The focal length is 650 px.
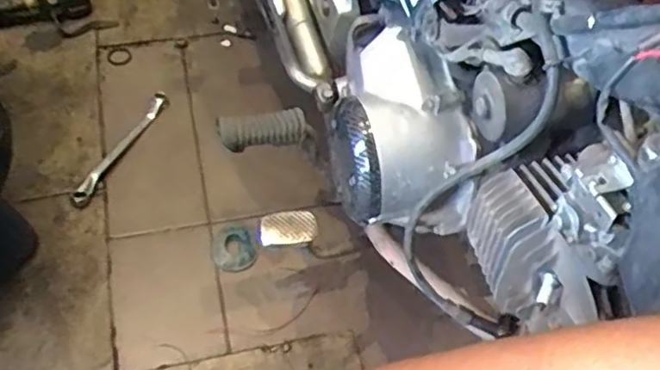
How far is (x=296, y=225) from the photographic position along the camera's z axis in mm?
632

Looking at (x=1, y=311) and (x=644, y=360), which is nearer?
(x=644, y=360)

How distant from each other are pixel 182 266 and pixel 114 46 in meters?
0.496

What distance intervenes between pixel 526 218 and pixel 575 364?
32.0 cm

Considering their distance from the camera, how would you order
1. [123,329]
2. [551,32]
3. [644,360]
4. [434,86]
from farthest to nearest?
[123,329]
[434,86]
[551,32]
[644,360]

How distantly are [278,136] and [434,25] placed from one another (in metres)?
0.206

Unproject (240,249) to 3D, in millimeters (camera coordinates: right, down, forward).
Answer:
(-129, 94, 943)

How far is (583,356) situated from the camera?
0.235 metres

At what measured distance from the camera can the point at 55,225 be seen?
3.245ft

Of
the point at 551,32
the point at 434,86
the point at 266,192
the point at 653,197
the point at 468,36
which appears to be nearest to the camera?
the point at 653,197

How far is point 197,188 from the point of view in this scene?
103.6 cm

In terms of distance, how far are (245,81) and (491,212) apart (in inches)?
28.33

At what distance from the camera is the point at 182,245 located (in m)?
0.969

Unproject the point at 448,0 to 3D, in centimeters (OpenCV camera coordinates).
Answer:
(9.8, -15.2, 53.8)

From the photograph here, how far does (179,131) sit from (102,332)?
0.362 m

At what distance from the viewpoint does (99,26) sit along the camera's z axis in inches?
48.79

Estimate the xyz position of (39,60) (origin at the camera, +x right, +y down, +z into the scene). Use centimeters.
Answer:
(-54.7, -23.4, 122.9)

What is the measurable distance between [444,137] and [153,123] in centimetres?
63.3

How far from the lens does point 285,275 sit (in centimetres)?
92.6

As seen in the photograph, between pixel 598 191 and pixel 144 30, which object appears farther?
pixel 144 30

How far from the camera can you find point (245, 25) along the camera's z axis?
1199 mm

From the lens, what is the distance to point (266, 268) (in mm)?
929

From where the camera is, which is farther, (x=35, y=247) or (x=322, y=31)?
(x=35, y=247)
